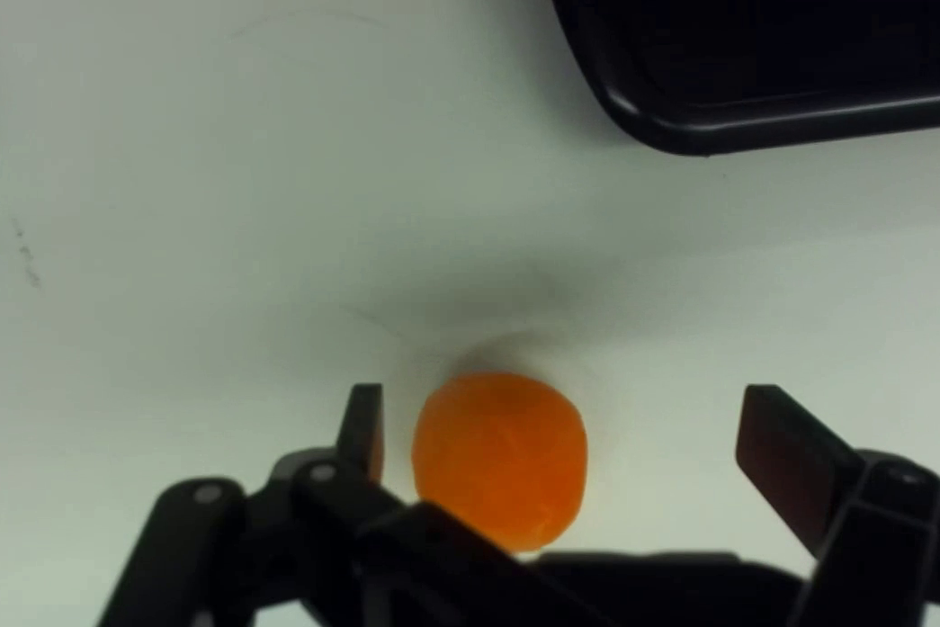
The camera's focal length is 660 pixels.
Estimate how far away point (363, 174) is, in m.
0.228
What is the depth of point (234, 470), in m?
0.239
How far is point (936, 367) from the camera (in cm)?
23.2
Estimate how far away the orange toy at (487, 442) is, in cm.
20.4
